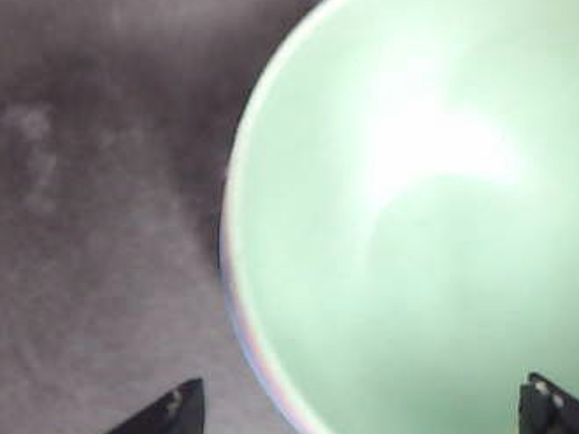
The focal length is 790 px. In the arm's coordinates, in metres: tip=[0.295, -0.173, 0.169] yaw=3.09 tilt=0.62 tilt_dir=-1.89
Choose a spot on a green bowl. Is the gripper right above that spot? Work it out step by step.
Green bowl: at (509, 162)
Spot straight below the gripper: (313, 414)
Error right in the image ≈ 0.079 m
Error up in the image ≈ 0.091 m
Image right, in the arm's axes = (cos(yaw), sin(yaw)) = (cos(3.09), sin(3.09)) = (-0.999, 0.052)
Image up, in the arm's axes = (-sin(yaw), cos(yaw)) = (-0.052, -0.999)
Move = error right · image right + error up · image up = 0.079 · (-0.999, 0.052) + 0.091 · (-0.052, -0.999) = (-0.084, -0.087) m
Goal = tip + move = (0.295, -0.173) + (-0.084, -0.087) = (0.211, -0.260) m
Length of the move = √((-0.084)² + (-0.087)²) = 0.121 m
Lined up (within 0.02 m)? 0.121 ≥ 0.02, so no
